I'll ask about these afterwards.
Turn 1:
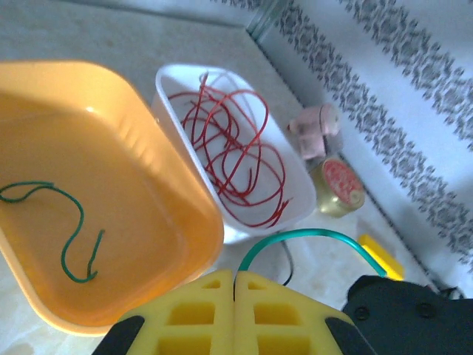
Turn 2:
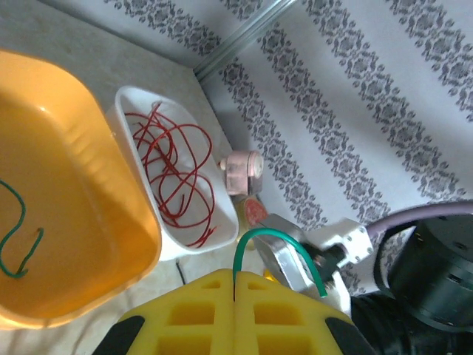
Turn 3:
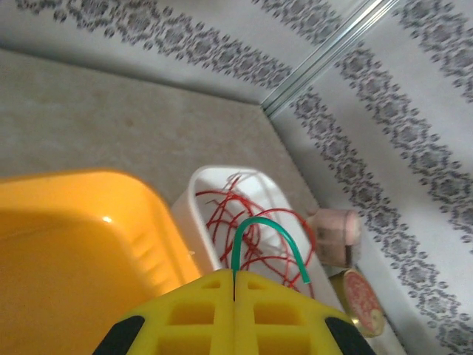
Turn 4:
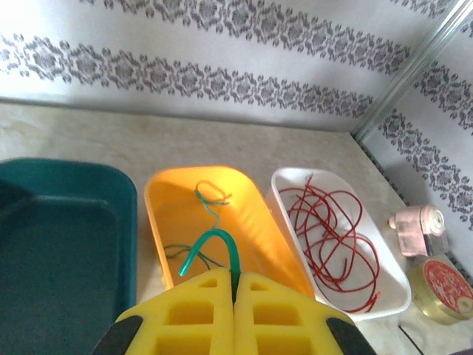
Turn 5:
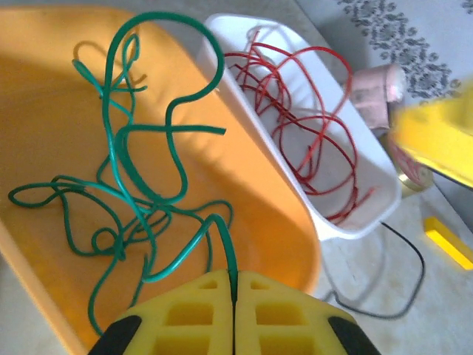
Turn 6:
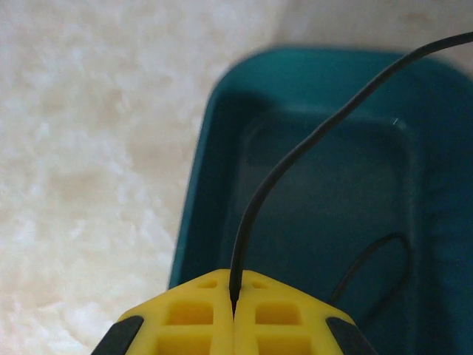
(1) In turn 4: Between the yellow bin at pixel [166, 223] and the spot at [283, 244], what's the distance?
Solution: 16.3 cm.
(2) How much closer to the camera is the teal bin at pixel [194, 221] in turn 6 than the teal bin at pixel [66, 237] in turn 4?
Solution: 17.7 cm.
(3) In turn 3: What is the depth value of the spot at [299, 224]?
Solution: 37.6 cm.
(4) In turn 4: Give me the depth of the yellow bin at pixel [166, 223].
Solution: 40.7 cm.
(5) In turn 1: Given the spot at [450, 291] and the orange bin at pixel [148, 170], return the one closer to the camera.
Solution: The orange bin at pixel [148, 170].
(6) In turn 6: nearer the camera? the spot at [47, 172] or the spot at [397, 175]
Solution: The spot at [397, 175].
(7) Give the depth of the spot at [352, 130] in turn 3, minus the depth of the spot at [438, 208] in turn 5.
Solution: 14.5 cm.
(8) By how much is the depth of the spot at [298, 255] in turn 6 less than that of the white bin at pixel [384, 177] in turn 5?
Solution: 10.1 cm.
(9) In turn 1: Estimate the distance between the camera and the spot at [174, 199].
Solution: 31.6 cm.
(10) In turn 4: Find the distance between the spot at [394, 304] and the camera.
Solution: 37.4 cm.
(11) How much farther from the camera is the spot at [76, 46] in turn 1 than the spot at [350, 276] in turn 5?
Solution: 8.8 cm.
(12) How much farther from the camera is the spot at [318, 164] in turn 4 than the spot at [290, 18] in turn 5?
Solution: 12.2 cm.
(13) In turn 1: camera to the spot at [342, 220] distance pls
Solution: 49.7 cm.
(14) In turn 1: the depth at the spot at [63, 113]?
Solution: 31.7 cm.
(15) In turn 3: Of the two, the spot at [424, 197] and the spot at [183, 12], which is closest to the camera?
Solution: The spot at [183, 12].
